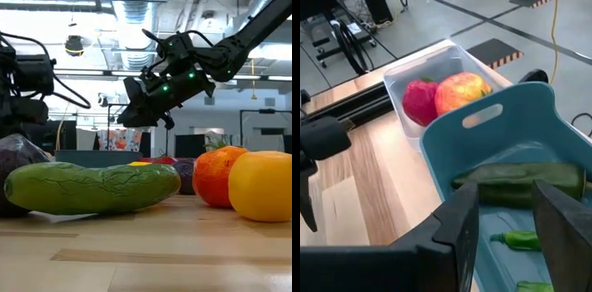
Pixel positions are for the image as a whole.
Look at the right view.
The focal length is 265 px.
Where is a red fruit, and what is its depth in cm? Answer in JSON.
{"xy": [418, 102], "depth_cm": 33.8}
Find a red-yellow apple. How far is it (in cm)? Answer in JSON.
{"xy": [460, 89], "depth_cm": 30.1}
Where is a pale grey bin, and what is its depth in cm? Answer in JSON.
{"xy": [430, 69], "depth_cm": 42.0}
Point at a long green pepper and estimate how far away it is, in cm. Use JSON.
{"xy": [519, 183], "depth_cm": 25.2}
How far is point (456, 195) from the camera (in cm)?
8.9
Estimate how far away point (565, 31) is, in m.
2.329
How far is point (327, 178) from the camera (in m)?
0.356
